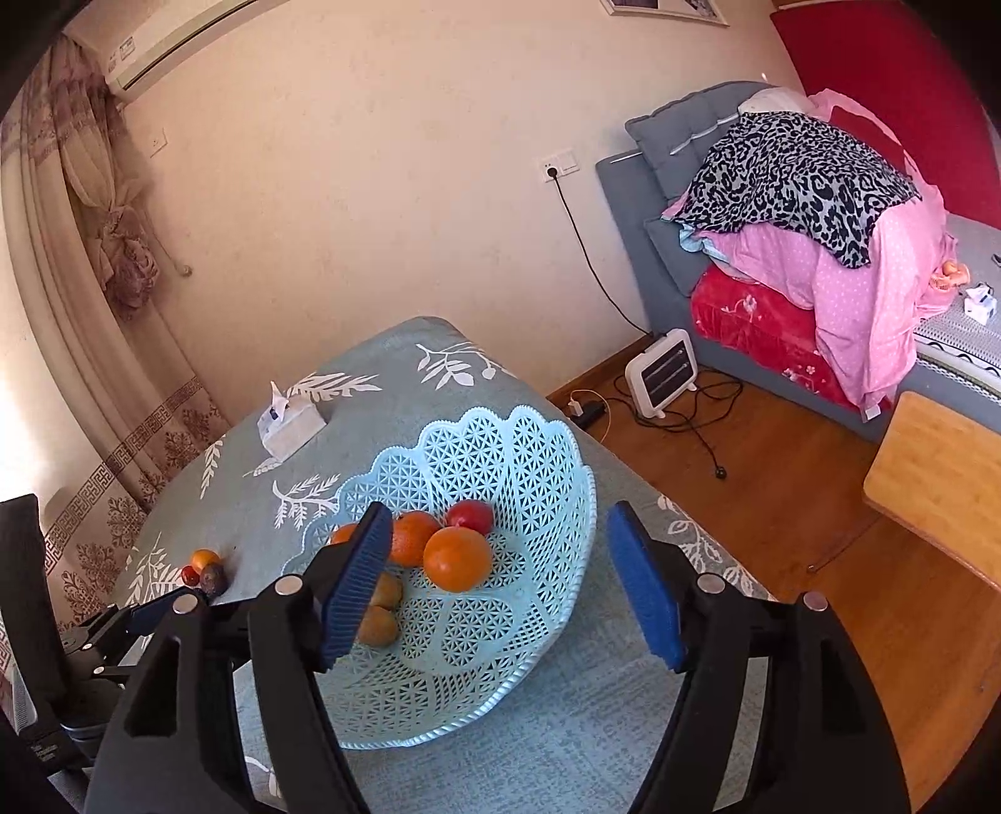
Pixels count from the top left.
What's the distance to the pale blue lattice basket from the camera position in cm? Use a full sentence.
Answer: From the viewpoint of this photo, the pale blue lattice basket is 17.6 centimetres away.
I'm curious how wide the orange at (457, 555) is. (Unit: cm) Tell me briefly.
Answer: The orange at (457, 555) is approximately 3.5 centimetres in width.
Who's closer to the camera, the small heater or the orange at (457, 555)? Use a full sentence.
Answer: Between the small heater and the orange at (457, 555), the lens is nearest to the orange.
